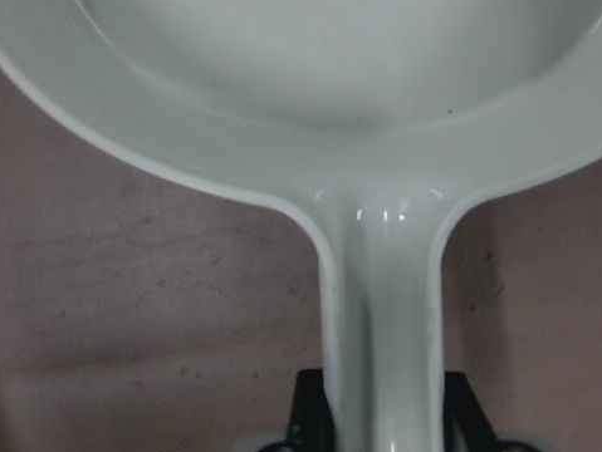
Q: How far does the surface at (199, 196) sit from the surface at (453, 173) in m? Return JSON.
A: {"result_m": 0.104}
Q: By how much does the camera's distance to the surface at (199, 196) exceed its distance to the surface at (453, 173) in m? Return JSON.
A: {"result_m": 0.066}
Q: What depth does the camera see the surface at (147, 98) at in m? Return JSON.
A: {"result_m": 0.195}
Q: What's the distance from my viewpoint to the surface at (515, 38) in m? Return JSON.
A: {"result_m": 0.192}
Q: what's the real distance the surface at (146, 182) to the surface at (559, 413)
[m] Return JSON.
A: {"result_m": 0.188}
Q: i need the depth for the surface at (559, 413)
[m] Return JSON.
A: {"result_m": 0.236}
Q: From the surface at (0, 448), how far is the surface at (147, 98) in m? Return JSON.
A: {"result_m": 0.157}
